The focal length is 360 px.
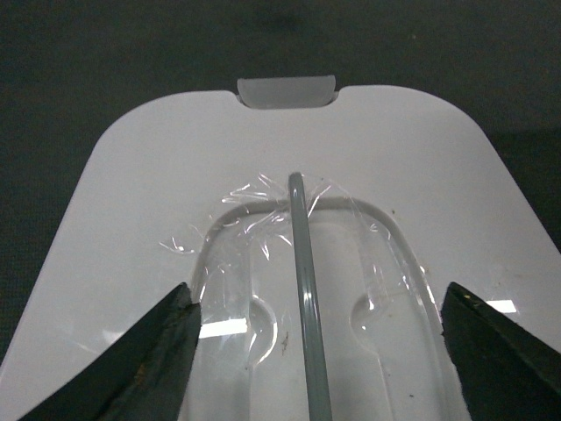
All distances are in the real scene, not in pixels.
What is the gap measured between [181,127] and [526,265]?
0.185m

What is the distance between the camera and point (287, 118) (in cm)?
20.4

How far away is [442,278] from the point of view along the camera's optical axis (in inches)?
5.86

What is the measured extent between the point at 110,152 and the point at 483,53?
0.304m

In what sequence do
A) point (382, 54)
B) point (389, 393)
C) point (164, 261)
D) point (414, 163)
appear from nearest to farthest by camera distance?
1. point (389, 393)
2. point (164, 261)
3. point (414, 163)
4. point (382, 54)

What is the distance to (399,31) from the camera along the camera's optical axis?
0.329m

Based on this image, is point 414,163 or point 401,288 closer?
point 401,288

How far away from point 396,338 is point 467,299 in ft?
0.172

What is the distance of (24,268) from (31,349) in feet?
0.235

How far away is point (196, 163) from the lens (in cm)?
18.4

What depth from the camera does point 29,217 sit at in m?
0.197

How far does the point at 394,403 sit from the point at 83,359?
0.110 m

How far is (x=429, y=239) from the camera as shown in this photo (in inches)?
6.27

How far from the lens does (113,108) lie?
25.8 cm

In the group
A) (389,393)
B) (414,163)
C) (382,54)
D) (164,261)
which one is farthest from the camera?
(382,54)

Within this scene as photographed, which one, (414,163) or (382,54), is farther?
(382,54)

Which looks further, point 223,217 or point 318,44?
point 318,44

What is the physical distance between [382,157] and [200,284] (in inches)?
4.49

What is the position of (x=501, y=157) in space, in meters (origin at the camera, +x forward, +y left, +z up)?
(0.232, -0.140, 0.041)

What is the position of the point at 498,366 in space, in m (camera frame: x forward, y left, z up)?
(0.077, -0.046, -0.032)

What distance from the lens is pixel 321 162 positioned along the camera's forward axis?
18.5cm

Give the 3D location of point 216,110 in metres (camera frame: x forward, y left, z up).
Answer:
(0.210, 0.043, 0.065)

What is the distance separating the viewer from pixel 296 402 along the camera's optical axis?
0.120 meters
